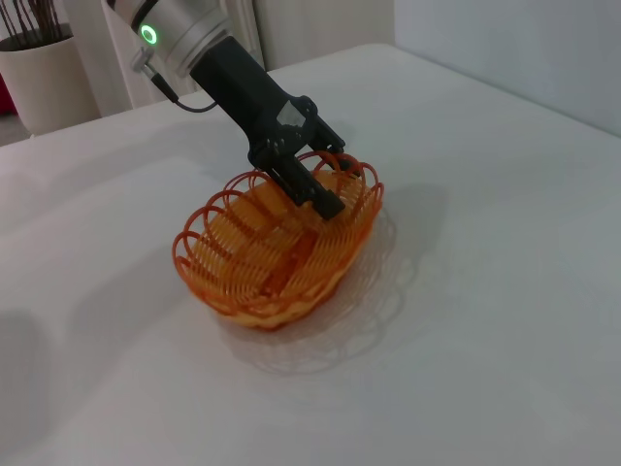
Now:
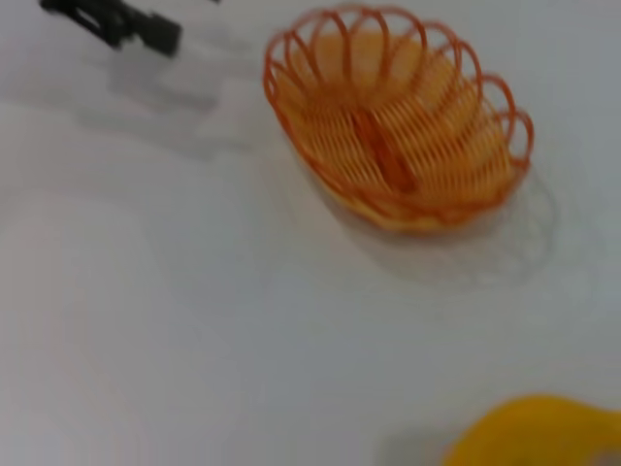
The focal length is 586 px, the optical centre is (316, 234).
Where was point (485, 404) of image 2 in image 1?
out of view
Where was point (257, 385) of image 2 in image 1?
out of view
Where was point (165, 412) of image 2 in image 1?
out of view
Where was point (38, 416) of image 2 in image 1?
out of view
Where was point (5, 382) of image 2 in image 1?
out of view
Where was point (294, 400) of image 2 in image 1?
out of view
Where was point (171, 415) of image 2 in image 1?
out of view
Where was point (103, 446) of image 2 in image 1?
out of view
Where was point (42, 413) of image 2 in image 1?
out of view
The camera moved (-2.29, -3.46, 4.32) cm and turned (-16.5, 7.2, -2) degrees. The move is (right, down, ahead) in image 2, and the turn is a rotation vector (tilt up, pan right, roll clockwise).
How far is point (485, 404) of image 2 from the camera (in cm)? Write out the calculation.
Match in image 1: out of view, so can't triangulate
Estimated depth ~ 26.1 cm
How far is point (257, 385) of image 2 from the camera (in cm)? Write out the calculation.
Match in image 1: out of view, so can't triangulate
Estimated depth ~ 26.7 cm
